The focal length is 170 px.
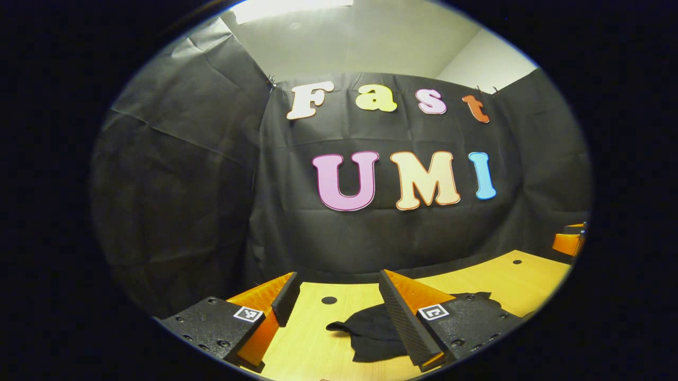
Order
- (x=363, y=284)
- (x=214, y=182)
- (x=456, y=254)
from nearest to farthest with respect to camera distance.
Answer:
(x=214, y=182) < (x=363, y=284) < (x=456, y=254)

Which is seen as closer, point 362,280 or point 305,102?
point 362,280

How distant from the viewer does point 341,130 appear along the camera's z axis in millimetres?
774

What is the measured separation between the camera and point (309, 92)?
2.717ft

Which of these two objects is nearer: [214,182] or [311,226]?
[214,182]

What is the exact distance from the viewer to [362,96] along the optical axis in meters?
0.782

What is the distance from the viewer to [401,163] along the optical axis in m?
0.714

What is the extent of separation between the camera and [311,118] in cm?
80.9

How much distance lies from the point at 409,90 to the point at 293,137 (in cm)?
74.3

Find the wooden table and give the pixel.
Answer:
[503,280]

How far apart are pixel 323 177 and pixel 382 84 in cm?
72.3

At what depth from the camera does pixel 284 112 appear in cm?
83.8

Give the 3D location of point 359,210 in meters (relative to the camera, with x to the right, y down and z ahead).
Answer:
(0.090, 0.093, 0.720)

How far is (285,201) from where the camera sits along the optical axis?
0.788m

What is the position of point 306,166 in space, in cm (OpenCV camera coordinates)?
(-15.2, -13.9, 78.4)

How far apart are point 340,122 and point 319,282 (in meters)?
0.920

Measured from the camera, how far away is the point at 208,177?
42.7 cm

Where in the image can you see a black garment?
(373, 330)

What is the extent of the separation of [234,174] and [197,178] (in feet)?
0.730
